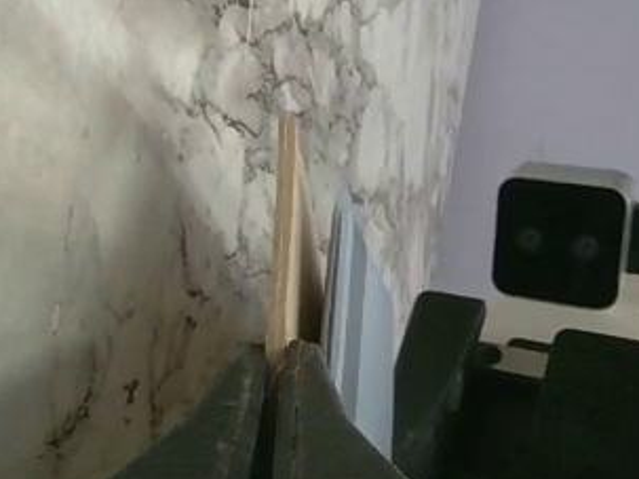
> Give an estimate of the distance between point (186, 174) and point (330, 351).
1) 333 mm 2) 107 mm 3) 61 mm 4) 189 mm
3)
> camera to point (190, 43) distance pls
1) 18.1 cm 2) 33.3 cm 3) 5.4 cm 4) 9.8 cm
1)
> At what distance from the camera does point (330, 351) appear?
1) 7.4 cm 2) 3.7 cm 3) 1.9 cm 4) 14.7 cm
4)
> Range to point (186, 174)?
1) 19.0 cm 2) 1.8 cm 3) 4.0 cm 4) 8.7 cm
1)
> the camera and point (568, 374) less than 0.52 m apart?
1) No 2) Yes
2)
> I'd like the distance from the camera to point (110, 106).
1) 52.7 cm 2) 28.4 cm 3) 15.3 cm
3)
